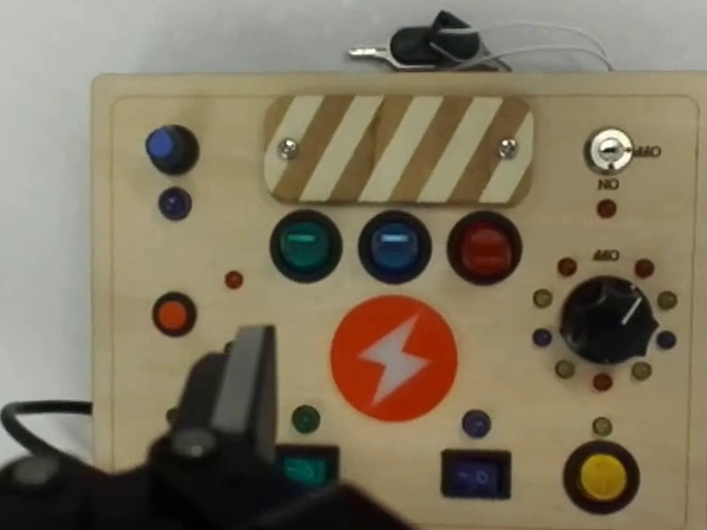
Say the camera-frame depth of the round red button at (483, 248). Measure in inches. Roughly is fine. 10 inches
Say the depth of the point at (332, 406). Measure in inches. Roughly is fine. 11 inches
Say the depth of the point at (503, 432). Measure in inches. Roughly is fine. 11 inches
